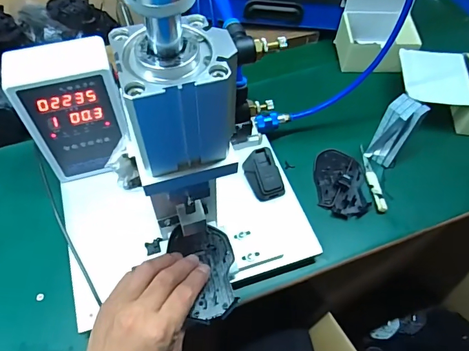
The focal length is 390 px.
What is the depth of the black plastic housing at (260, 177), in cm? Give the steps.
Opposite edges: (253, 151), (273, 198)
Physical span across the view ≈ 7.0 cm
Apparent span = √((273 - 253)² + (198 - 151)²) = 51 px
Distance = focal length × physical span / apparent span = 390 × 7.0 / 51 = 53.5 cm
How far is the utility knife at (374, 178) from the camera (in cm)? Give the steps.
Opposite edges: (360, 146), (384, 213)
Physical span across the view ≈ 10.5 cm
Apparent span = √((384 - 360)² + (213 - 146)²) = 71 px
Distance = focal length × physical span / apparent span = 390 × 10.5 / 71 = 57.7 cm
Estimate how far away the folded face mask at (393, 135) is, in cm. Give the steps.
Opposite edges: (415, 100), (372, 160)
Physical span across the view ≈ 10.5 cm
Apparent span = √((415 - 372)² + (160 - 100)²) = 74 px
Distance = focal length × physical span / apparent span = 390 × 10.5 / 74 = 55.3 cm
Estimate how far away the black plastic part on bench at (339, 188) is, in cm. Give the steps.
Opposite edges: (342, 152), (342, 218)
Physical span across the view ≈ 9.7 cm
Apparent span = 218 - 152 = 66 px
Distance = focal length × physical span / apparent span = 390 × 9.7 / 66 = 57.3 cm
